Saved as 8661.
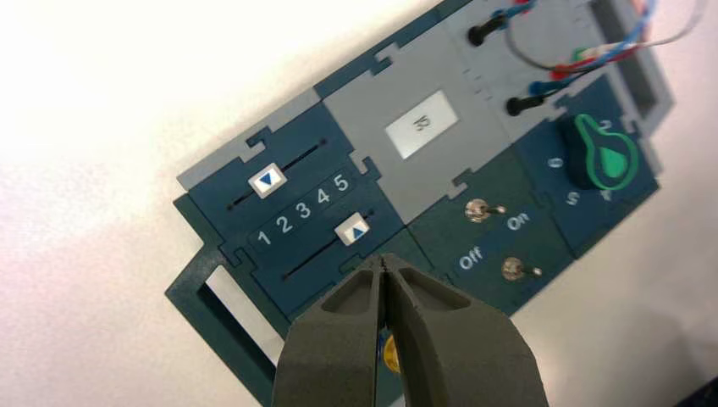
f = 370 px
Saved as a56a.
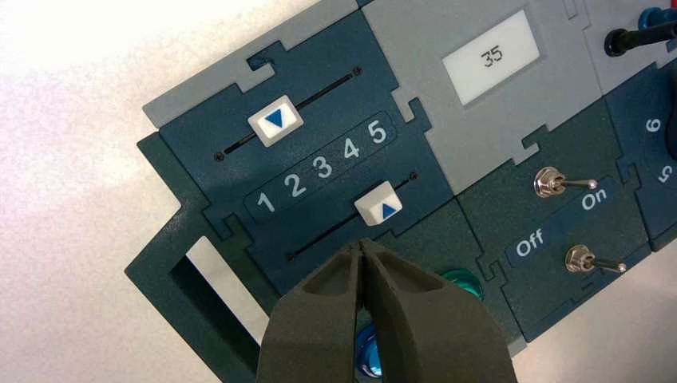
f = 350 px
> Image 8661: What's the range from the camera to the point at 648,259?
approx. 42 cm
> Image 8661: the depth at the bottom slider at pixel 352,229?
approx. 24 cm
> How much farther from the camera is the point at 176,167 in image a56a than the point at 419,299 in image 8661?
5 cm
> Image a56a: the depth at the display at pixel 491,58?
approx. 17 cm
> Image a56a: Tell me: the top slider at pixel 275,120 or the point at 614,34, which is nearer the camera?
the top slider at pixel 275,120
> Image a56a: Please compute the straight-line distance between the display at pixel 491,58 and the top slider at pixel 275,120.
approx. 11 cm
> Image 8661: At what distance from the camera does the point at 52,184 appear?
approx. 28 cm
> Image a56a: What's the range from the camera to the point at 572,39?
approx. 18 cm
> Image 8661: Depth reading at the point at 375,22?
approx. 33 cm
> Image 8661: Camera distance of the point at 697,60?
approx. 42 cm
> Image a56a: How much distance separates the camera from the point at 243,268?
approx. 16 cm
